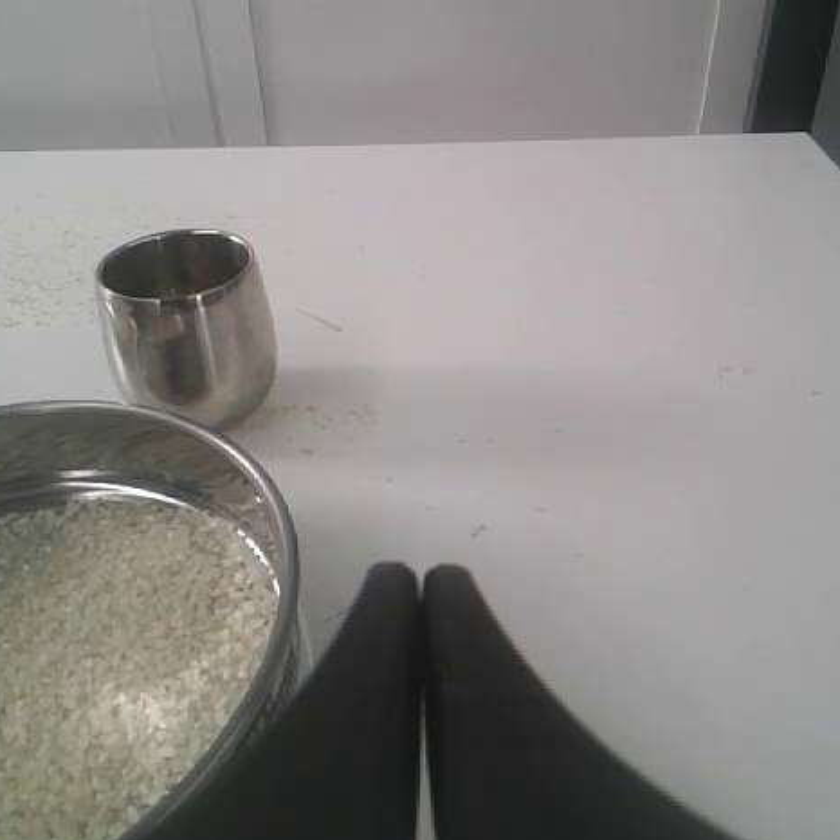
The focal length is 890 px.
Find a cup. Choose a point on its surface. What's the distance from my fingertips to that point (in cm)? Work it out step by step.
Where the fingertips would meet: pixel (421, 645), depth ≈ 12.0 cm
Cup: pixel (188, 327), depth ≈ 36.1 cm
Forward = object depth − fingertip depth = 36.1 − 12.0 = 24.1 cm
Right of the fingertips ≈ -9.1 cm
Down from the fingertips ≈ -6.2 cm
Straight-line distance = √(forward² + right² + down²) = √(24.1² + (-9.1)² + (-6.2)²) = 26.5 cm
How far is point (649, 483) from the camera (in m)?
0.367
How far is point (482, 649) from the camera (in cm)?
9.2
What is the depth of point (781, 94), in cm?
94.0
